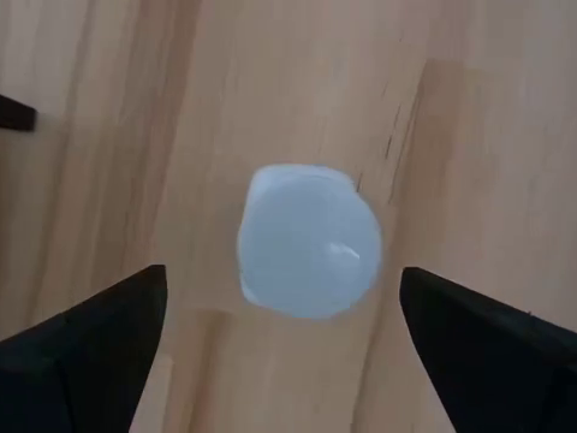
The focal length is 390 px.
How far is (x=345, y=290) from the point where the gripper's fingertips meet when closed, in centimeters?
1.5

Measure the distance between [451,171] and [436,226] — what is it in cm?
2.8

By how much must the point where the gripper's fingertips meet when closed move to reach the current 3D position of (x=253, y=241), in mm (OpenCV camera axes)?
(-11, -13, -3)

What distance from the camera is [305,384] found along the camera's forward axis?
0.642 ft

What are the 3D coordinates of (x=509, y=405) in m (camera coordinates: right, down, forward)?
(0.040, 0.034, 0.073)

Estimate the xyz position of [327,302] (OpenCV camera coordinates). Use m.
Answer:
(0.011, 0.024, 0.111)

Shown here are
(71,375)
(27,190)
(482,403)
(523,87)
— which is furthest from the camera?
(523,87)

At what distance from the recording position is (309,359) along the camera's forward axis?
19.5 cm

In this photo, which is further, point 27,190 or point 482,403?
point 27,190

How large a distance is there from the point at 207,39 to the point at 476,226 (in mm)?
162

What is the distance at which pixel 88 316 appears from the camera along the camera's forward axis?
2.75 inches

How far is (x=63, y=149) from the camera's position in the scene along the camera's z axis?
18.0 cm

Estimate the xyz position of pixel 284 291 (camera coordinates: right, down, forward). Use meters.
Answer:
(-0.001, 0.021, 0.110)

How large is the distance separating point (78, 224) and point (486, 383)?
17.7 cm

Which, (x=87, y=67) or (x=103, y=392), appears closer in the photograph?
(x=103, y=392)

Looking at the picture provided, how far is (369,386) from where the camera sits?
19.9 cm

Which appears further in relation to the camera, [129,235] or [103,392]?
[129,235]

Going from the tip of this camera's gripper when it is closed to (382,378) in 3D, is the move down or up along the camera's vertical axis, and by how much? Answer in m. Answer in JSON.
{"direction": "down", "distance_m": 0.062}

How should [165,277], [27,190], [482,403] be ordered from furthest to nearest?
[27,190] → [165,277] → [482,403]

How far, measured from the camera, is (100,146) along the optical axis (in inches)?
7.15

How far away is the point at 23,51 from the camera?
0.176m

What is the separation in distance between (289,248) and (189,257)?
0.310ft

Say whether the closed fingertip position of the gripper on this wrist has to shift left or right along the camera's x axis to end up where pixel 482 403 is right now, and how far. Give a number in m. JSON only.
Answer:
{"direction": "right", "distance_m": 0.037}

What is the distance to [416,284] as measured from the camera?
4.02 inches

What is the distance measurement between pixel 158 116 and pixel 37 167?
64 mm

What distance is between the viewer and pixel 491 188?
7.95 inches

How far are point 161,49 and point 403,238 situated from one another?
0.150 meters
